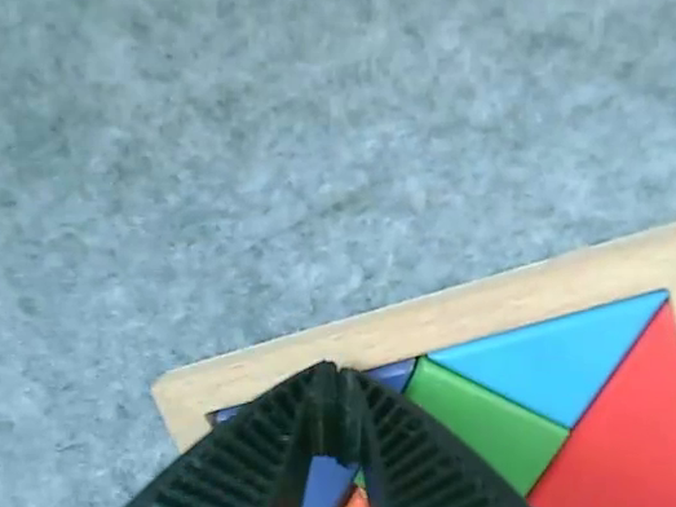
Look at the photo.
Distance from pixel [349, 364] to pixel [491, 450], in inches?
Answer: About 1.4 inches.
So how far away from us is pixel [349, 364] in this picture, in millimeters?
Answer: Roughly 124 millimeters.
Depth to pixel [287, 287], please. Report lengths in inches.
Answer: About 5.2 inches.
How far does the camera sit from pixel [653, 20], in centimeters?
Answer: I'd say 10.4 centimeters.
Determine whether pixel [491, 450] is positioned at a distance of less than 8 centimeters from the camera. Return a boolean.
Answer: False
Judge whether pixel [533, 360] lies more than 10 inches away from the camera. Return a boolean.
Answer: False
